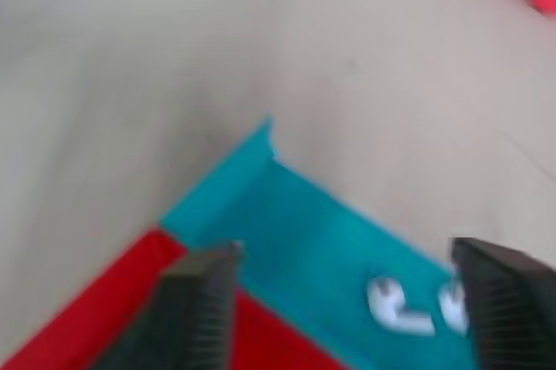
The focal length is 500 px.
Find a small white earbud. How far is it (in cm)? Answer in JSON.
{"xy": [384, 292], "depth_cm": 21.8}
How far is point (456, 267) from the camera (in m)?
0.102
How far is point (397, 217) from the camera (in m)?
0.258
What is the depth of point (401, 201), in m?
0.265
